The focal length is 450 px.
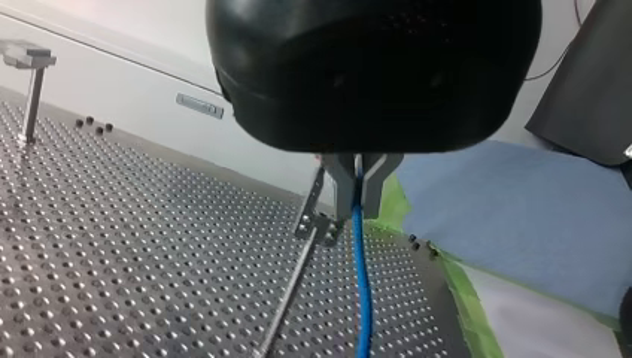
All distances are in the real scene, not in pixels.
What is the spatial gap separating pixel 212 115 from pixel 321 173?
0.90 m

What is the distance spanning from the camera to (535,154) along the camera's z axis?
3.720 feet

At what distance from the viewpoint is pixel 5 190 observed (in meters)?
0.42

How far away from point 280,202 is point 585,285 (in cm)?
60.8

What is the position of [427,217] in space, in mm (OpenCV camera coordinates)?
(219, 49, 938)

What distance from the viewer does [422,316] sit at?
19.47 inches

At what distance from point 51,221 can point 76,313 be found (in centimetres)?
13.0

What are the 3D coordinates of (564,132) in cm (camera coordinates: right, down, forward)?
(64.3, -16.2, 120.3)

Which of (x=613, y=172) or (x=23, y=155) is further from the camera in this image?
(x=613, y=172)

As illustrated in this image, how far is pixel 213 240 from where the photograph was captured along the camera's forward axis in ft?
1.58

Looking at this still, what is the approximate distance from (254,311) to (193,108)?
0.84 m

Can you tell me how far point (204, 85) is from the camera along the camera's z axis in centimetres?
111.9

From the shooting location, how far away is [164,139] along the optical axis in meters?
1.15

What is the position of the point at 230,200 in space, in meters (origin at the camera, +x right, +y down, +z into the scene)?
(-0.120, 0.010, 0.598)

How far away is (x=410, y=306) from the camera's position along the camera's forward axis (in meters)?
0.51

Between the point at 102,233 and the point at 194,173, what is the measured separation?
0.754 ft

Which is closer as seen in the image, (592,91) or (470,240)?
(470,240)

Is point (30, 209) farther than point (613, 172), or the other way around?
point (613, 172)

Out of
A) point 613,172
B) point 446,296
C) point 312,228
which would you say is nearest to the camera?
point 312,228

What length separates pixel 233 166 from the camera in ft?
3.83

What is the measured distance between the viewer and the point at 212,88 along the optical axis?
3.679 feet

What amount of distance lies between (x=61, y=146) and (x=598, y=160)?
116.1 cm

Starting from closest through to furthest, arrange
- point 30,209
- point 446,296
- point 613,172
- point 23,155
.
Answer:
point 30,209 → point 23,155 → point 446,296 → point 613,172
